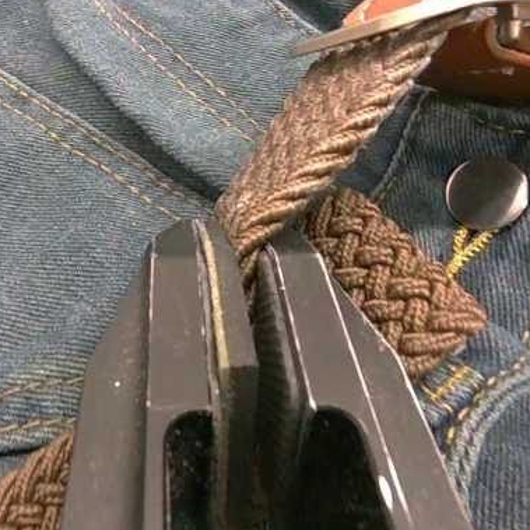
What does the metal button measure across? I need it in centimetres. Answer in JSON. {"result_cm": 1.6}
How far off is the braided strap from whoever took this picture? I need it in centimetres. Answer in JSON. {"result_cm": 8.3}
How far is the metal button from me, looking through this camera? I need it in centimetres. Answer in JSON. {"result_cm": 10.8}
